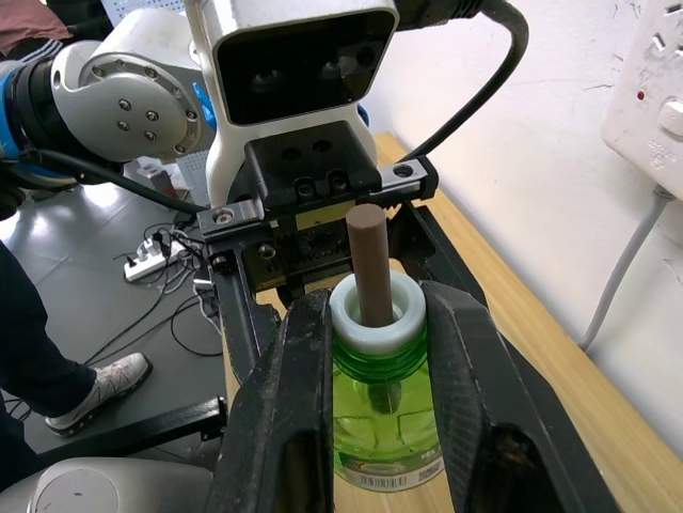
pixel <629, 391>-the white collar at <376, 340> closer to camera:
The white collar at <376, 340>.
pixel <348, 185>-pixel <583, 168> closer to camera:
Pixel <348, 185>.
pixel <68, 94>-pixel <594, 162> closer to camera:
Pixel <68, 94>.
